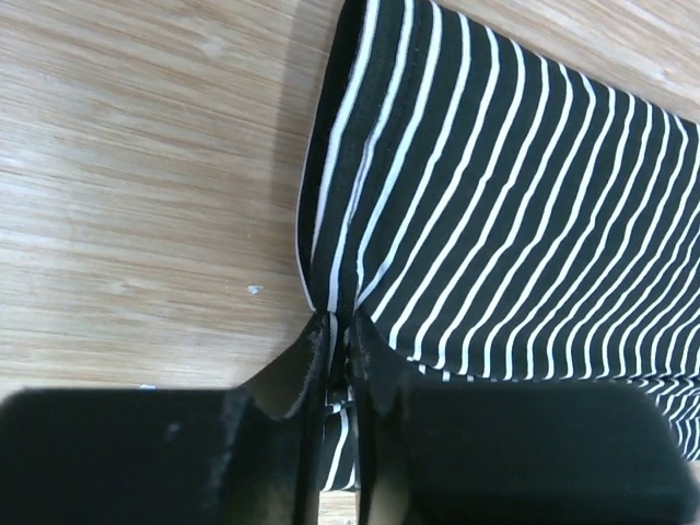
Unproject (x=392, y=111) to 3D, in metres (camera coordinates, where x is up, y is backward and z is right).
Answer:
(0.046, -0.128, 0.012)

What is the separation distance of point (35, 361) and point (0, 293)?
0.079ft

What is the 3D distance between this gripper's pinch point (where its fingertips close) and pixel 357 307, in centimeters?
0.6

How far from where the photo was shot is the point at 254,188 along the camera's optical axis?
0.13 metres

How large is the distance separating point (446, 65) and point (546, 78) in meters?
0.04

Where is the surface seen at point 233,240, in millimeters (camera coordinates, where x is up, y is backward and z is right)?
(8, -132, -36)

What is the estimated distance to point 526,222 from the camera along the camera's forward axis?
0.15m

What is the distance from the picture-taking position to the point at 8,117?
0.340 feet

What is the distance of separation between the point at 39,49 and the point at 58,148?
23 millimetres

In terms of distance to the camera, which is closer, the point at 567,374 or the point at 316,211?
the point at 316,211

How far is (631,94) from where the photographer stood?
0.15 m

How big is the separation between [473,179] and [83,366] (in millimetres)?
140

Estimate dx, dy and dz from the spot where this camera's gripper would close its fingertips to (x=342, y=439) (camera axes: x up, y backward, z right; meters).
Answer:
(-0.050, -0.019, 0.000)

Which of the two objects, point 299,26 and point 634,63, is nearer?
point 299,26

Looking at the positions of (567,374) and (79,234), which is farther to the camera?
(567,374)

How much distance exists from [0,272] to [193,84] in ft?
0.24

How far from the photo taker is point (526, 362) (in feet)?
0.60

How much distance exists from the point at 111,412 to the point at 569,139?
0.16 meters

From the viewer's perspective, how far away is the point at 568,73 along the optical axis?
13.8cm

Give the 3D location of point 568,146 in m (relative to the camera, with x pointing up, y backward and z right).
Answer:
(0.041, -0.147, 0.075)

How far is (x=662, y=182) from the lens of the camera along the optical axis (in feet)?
0.54

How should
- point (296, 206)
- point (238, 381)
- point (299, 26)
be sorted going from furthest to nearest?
point (238, 381)
point (296, 206)
point (299, 26)

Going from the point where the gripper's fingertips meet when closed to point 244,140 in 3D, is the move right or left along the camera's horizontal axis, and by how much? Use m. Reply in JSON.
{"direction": "left", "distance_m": 0.027}

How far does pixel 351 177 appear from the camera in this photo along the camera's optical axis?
5.19 inches

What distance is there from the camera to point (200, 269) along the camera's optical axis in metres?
0.13

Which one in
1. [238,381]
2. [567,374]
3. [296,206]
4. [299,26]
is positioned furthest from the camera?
[567,374]

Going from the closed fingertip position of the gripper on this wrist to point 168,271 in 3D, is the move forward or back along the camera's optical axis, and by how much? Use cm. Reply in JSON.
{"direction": "back", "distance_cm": 1.9}
